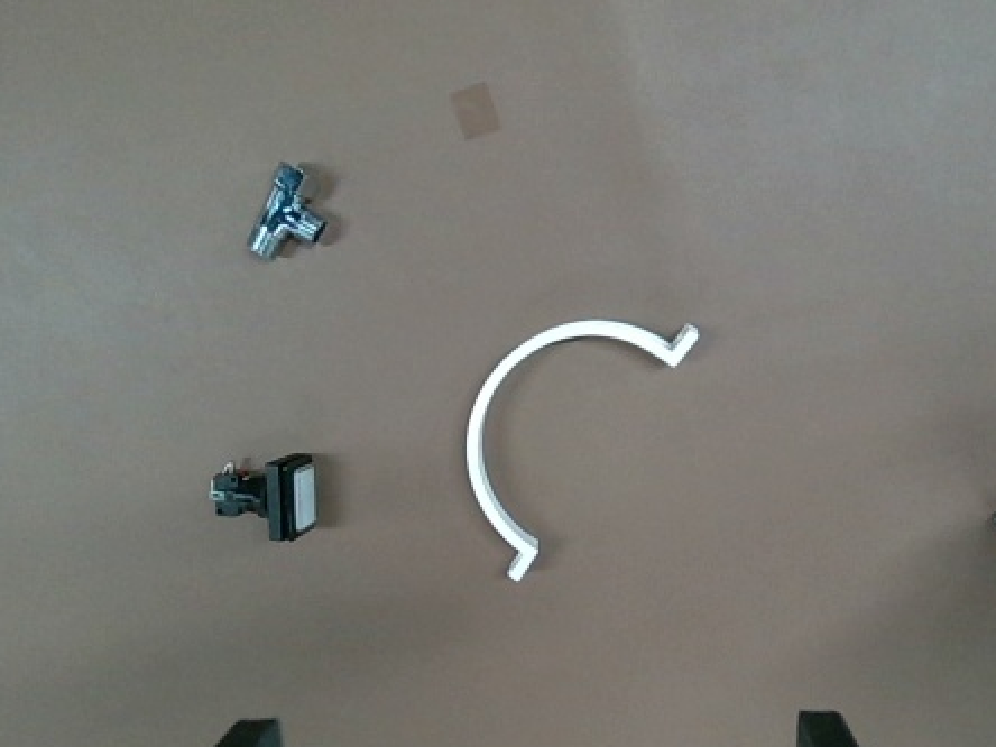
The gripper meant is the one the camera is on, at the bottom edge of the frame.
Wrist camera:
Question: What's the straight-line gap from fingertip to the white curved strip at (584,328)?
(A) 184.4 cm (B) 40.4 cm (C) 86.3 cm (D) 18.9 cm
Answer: B

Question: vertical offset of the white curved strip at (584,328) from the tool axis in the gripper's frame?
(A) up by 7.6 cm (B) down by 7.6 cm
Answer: A

